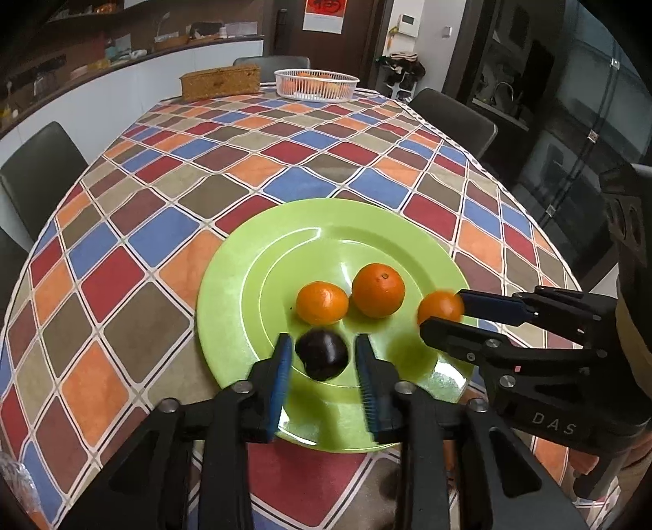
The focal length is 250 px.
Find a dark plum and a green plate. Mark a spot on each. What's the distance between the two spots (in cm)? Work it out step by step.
Dark plum: at (322, 353), depth ≈ 10.5 cm
Green plate: at (228, 293), depth ≈ 16.9 cm
Difference across the image ≈ 7.0 cm
Depth difference = 16.9 - 10.5 = 6.4 cm
Distance = sqrt(difference across the image^2 + depth difference^2) = sqrt(7.0^2 + 6.4^2) = 9.5 cm
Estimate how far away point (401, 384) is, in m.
0.078
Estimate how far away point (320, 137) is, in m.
0.394
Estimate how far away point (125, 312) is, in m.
0.162
